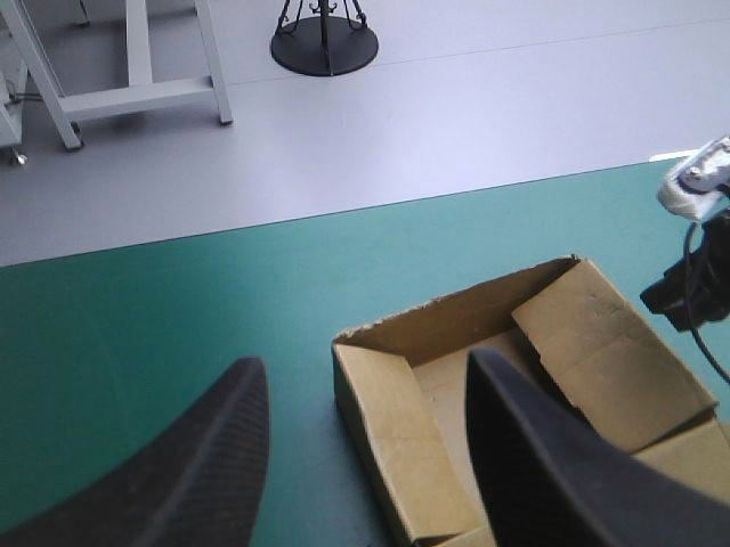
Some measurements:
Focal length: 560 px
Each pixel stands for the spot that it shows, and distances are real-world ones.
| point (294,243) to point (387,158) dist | 3.7 feet |
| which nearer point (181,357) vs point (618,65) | point (181,357) |
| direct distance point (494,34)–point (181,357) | 6.9 feet |
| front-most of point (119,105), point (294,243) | point (294,243) |
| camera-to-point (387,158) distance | 5.9 feet |
